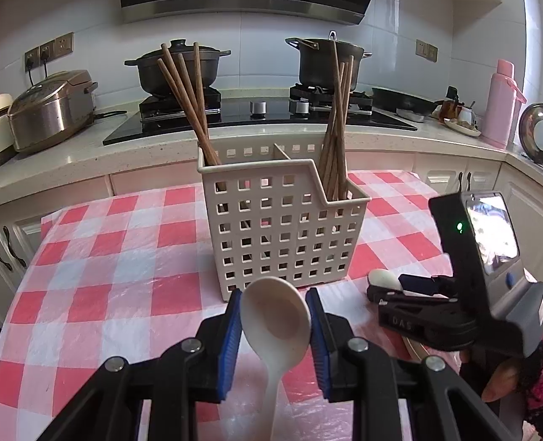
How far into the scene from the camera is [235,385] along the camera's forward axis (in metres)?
0.181

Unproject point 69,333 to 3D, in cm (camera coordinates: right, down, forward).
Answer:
(-22.2, 11.9, 19.9)

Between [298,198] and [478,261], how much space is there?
14.1 cm

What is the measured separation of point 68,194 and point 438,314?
0.606 metres

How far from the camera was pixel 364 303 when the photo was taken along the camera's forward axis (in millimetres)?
257

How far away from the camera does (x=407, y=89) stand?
3.619 ft

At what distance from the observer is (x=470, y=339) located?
115 mm

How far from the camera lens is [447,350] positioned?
0.124 m

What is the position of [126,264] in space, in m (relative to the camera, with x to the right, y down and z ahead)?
(-0.189, 0.056, 0.297)

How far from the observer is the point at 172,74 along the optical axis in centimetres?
18.9

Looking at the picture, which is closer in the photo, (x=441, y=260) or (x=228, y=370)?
(x=228, y=370)

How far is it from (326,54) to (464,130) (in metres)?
0.625

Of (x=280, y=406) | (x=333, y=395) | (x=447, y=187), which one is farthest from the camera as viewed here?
(x=447, y=187)

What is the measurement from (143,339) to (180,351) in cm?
18.1

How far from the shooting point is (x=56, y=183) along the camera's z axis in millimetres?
377

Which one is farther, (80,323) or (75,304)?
(75,304)

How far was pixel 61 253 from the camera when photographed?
30.6cm
